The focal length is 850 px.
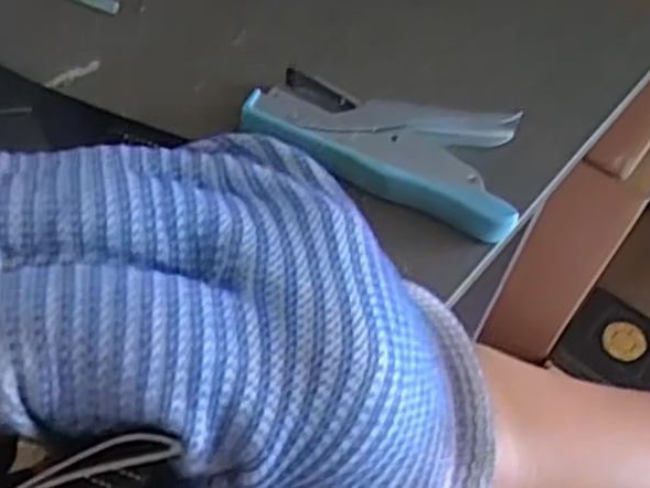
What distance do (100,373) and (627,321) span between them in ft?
3.607

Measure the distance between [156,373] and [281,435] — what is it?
0.062 feet

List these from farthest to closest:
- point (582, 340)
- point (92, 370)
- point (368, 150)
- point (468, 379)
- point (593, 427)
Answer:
point (582, 340)
point (368, 150)
point (593, 427)
point (468, 379)
point (92, 370)

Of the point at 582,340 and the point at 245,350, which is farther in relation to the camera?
the point at 582,340

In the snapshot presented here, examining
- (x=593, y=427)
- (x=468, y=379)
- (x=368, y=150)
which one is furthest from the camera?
(x=368, y=150)

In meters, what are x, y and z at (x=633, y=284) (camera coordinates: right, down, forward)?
(0.467, 0.061, 1.285)

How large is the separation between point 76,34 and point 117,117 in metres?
0.069

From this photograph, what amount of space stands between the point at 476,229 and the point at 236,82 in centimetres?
15.9

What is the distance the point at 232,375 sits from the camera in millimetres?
107

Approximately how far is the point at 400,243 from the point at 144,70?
179 millimetres

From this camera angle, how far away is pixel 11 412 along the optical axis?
101 millimetres

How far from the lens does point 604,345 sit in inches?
43.54

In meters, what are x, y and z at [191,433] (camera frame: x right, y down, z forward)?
(-0.017, 0.023, 0.105)

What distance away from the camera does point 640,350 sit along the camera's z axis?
1084mm

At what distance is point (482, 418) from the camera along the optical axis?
0.520 ft

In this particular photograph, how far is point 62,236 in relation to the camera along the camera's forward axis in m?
0.114

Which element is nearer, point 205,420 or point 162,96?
point 205,420

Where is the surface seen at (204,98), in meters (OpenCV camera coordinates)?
(-0.067, -0.081, 0.476)

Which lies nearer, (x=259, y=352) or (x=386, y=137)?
(x=259, y=352)

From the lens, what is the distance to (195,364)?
0.346 ft

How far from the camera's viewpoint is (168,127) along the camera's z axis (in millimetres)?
466

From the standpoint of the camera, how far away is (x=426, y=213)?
442 millimetres

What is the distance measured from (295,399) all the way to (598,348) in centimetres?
105.0
